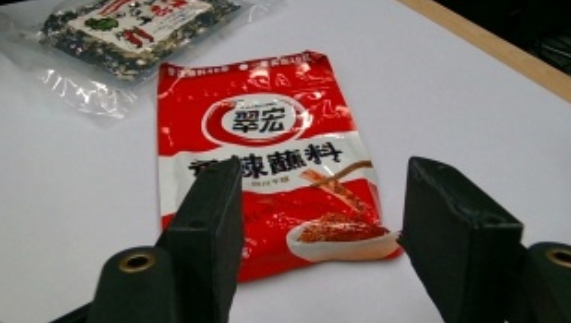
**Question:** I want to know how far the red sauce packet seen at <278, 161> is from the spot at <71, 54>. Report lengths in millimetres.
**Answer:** 244 mm or so.

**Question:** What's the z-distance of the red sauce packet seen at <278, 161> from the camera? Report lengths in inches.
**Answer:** It's roughly 11.6 in from the lens.

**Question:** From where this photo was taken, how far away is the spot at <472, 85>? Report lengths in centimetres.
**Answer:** Depth: 37.8 cm.

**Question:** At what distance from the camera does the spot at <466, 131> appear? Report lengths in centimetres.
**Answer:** It's 33.3 cm away.

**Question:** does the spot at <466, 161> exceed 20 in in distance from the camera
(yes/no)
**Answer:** no

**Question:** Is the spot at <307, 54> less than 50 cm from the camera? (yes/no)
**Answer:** yes

